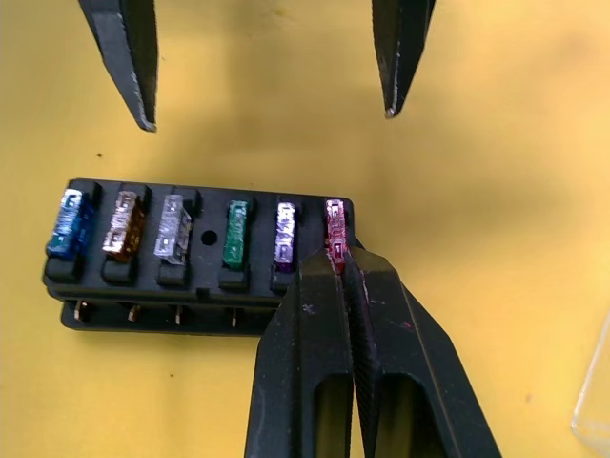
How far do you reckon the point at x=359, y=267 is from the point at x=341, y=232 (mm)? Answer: 28
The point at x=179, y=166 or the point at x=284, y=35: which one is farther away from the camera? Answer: point at x=284, y=35
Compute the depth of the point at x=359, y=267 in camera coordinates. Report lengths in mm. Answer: 81
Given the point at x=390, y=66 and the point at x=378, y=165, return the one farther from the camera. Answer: point at x=378, y=165
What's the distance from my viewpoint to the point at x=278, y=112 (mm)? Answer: 160
